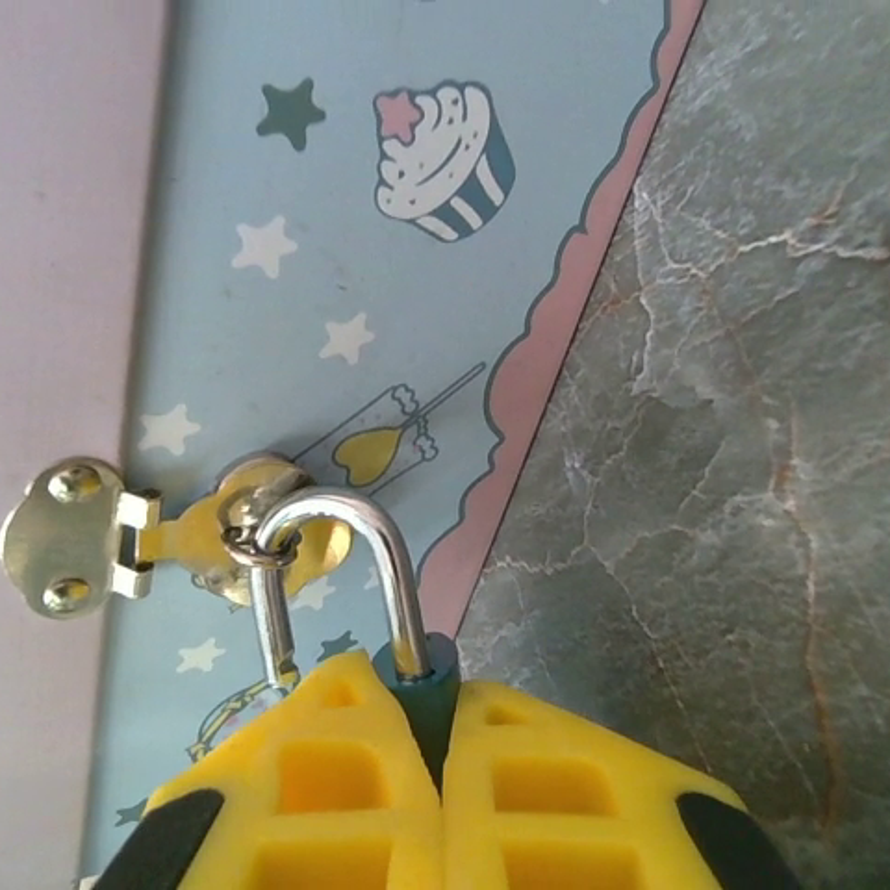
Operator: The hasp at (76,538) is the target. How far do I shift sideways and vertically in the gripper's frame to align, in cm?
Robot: Go 4.7 centimeters to the left and 2.2 centimeters up.
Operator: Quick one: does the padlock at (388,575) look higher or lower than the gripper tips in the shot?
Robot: In the shot, the padlock at (388,575) appears higher than the gripper tips.
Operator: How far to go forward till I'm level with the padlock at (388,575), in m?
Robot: 0.006 meters or so.
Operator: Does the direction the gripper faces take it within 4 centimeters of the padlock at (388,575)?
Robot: Yes.
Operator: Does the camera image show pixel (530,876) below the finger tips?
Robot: Yes.
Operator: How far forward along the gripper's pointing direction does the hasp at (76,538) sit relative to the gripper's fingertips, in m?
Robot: Something like 0.007 meters.
